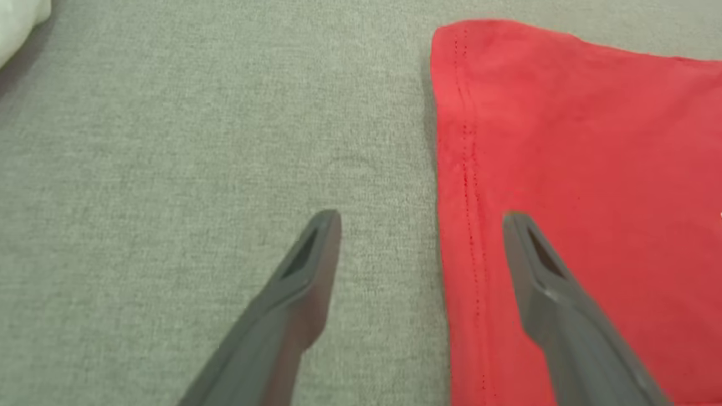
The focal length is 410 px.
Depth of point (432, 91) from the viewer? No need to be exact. 8 in
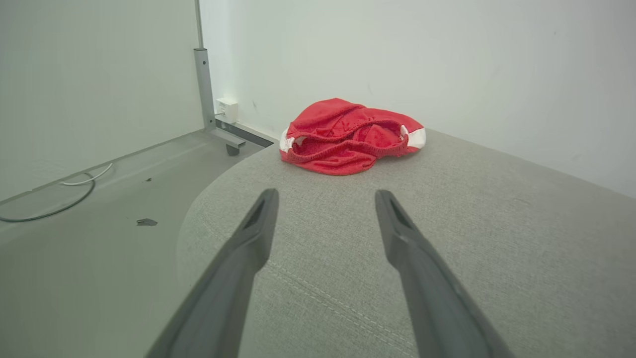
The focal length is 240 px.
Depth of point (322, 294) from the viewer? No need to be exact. 9 in
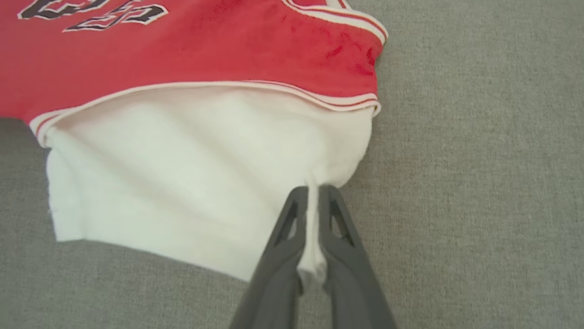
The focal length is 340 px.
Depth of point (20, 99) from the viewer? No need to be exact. 9 in
